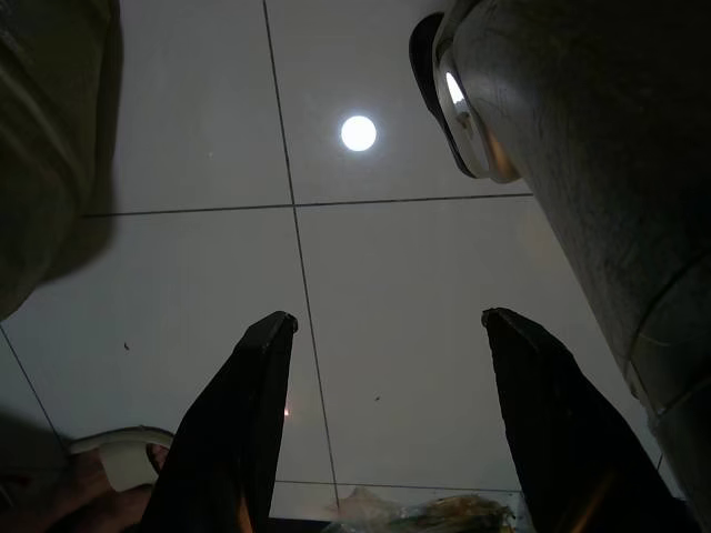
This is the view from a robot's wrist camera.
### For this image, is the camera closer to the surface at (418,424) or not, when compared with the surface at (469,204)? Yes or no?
No

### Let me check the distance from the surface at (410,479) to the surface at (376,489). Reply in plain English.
Estimated: 7.3 cm.

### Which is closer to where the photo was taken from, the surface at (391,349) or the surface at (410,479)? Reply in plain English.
The surface at (391,349) is in front.

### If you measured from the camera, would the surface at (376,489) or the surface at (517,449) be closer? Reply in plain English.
That's the surface at (517,449).

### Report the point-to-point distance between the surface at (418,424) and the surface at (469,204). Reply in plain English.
My estimate is 41.2 cm.

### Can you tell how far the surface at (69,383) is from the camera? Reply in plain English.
85.8 cm.

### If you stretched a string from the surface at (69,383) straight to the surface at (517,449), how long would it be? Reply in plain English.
Estimated: 98.4 cm.

